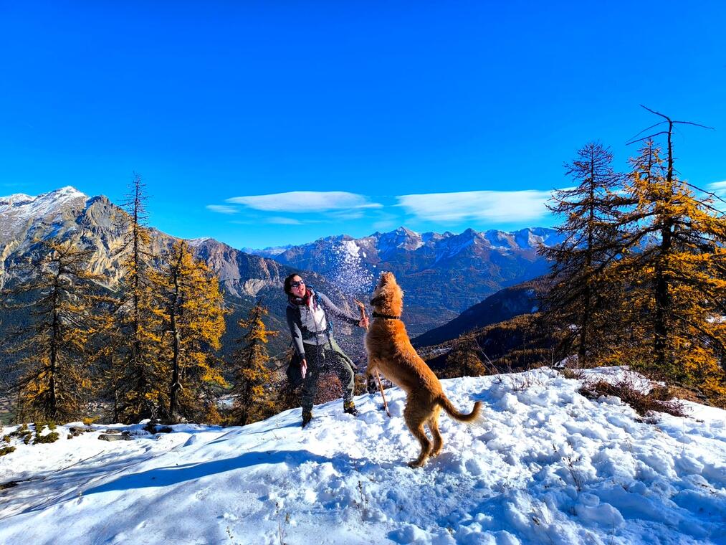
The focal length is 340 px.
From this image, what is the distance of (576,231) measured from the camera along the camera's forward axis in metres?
13.8

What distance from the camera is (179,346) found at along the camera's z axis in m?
20.1

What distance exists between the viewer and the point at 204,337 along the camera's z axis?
2122 centimetres

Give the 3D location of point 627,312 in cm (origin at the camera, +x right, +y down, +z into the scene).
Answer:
(851, 128, 1102)

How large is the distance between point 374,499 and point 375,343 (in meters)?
1.77

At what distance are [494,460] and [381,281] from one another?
8.71 ft

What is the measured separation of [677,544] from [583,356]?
921 centimetres

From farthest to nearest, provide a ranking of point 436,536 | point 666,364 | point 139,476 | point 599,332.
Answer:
1. point 599,332
2. point 666,364
3. point 139,476
4. point 436,536

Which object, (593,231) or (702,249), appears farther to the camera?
(593,231)

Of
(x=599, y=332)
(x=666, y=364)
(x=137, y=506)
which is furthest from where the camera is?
(x=599, y=332)

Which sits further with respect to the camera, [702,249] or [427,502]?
[702,249]

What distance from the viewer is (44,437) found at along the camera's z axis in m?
9.07

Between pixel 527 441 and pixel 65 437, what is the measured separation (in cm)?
1153

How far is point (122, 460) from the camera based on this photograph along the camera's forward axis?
310 inches

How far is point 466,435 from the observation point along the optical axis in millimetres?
4938

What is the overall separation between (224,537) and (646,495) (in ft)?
13.3

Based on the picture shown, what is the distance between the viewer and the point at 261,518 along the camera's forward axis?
3547mm

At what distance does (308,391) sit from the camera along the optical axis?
6.28m

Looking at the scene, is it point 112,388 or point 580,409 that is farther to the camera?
point 112,388

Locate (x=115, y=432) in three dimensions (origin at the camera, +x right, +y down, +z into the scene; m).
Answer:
(-7.20, 4.66, 9.97)

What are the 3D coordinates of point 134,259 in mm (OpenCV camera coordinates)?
(-12611, -731, 18891)

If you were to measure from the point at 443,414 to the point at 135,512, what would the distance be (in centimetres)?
443

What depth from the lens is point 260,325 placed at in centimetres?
2311
